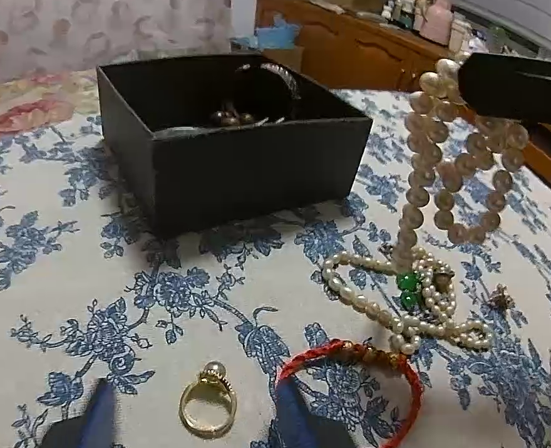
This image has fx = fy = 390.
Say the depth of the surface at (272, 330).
158mm
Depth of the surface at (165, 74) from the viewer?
253mm
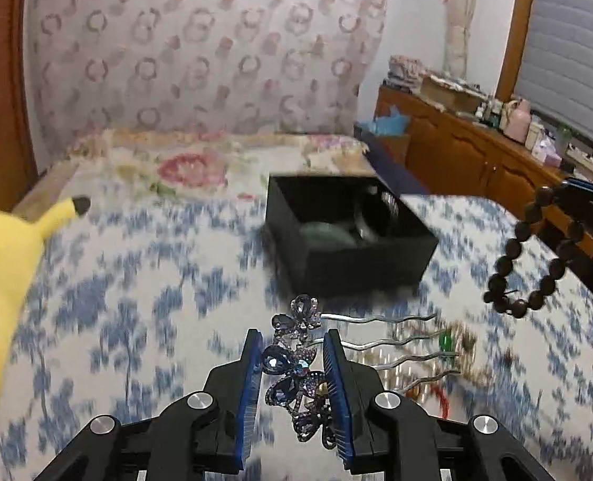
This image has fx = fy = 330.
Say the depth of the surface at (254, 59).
1822mm
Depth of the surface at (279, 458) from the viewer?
159mm
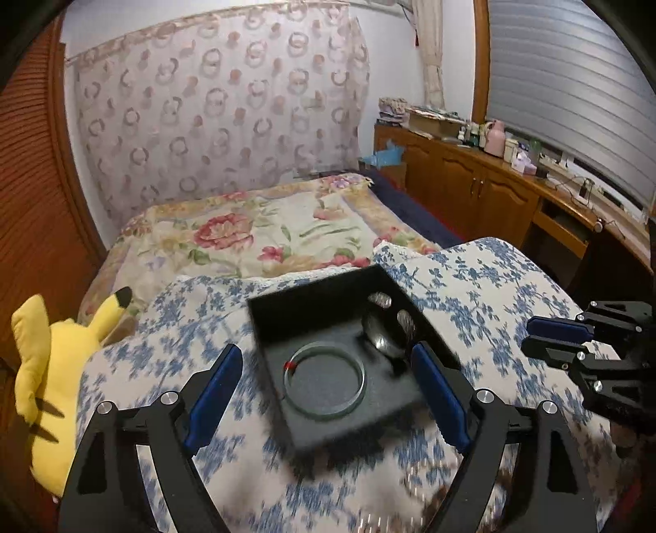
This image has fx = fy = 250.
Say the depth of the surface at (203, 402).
72mm
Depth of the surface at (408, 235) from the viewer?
886mm
